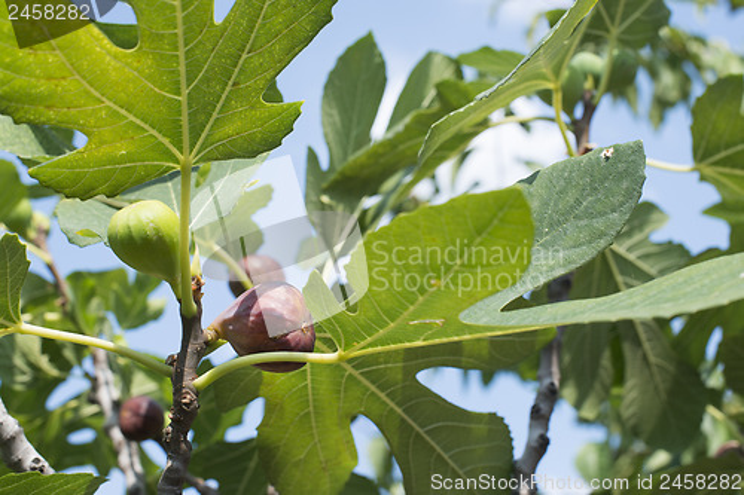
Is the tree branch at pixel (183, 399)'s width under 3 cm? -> Yes
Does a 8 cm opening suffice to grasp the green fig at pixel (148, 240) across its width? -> Yes
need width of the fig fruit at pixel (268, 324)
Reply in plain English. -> Probably around 4.4 cm.
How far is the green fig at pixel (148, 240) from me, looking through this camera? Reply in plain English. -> About 51.9 cm from the camera.
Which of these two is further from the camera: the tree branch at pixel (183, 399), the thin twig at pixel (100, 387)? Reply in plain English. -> The thin twig is the more distant one.
